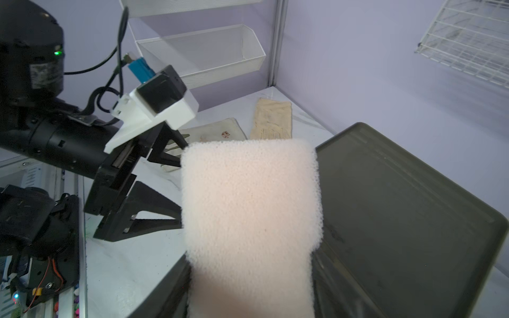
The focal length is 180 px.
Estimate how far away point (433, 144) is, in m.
0.410
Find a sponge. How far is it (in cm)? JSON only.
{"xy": [253, 220], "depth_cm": 8.5}
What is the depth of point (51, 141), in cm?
15.9
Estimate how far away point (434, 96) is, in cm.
38.1
